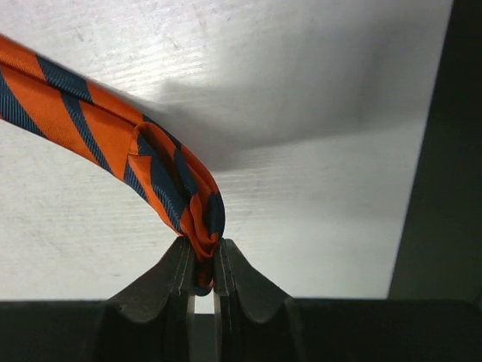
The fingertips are 0.058 m off the tabletop.
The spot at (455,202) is 0.041 m above the tabletop.
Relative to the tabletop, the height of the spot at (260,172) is 0.000 m.
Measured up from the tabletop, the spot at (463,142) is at 0.033 m.
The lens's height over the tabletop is 0.158 m.
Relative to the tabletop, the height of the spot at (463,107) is 0.027 m.
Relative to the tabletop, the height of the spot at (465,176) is 0.043 m.
